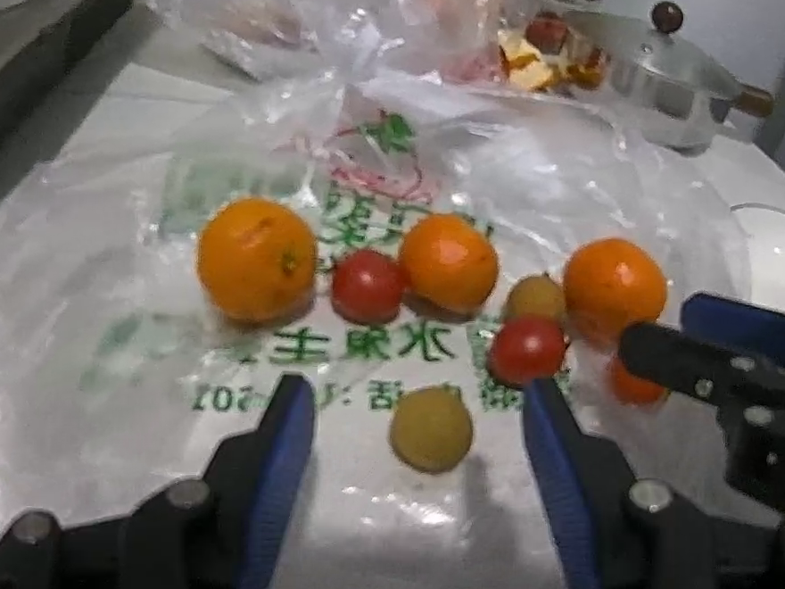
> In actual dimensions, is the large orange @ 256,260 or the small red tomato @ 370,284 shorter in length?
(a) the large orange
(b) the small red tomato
(b)
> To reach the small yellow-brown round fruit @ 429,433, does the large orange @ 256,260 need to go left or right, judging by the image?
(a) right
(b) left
(a)
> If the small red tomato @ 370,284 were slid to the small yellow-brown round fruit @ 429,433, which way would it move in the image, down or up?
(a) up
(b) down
(b)
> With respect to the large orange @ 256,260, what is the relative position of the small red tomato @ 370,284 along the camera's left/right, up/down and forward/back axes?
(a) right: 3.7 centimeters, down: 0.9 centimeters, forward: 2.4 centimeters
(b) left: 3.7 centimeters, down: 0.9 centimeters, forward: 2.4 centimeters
(a)
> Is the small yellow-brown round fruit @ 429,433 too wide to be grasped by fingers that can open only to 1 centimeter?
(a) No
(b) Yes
(b)
